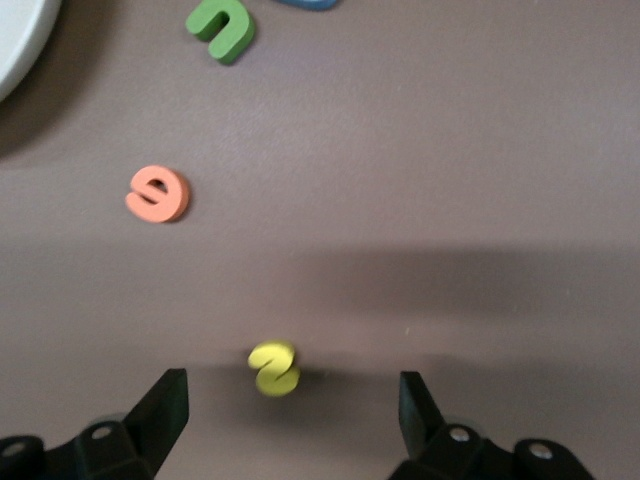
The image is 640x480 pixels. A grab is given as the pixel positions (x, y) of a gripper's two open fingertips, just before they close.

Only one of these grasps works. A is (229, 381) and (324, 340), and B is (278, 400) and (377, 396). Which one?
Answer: A

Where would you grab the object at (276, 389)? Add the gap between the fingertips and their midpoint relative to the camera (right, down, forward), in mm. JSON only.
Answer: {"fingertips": [[234, 372], [319, 355]], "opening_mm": 43, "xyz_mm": [-22, 59, 186]}

